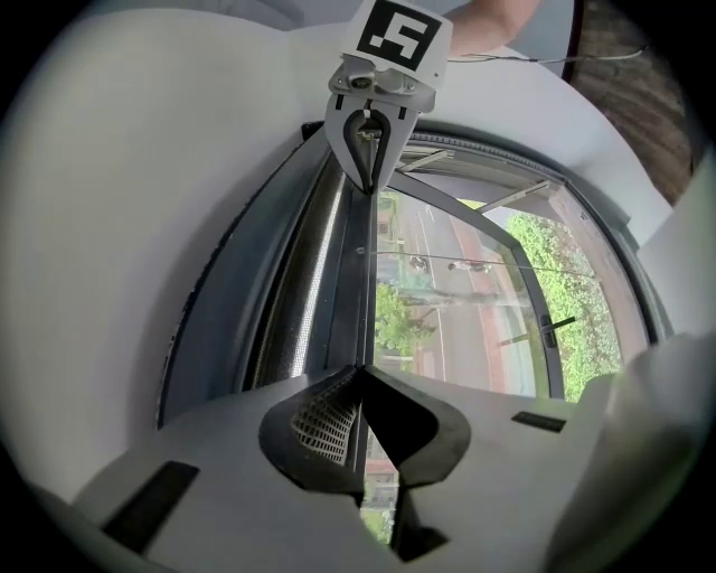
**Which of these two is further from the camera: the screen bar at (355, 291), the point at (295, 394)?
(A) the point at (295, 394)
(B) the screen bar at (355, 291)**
B

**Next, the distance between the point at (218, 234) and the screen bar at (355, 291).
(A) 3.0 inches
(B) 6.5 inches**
B

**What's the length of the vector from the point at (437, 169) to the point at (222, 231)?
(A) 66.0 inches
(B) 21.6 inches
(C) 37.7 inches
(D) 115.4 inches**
B

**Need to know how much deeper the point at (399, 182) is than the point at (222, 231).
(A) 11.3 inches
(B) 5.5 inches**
A

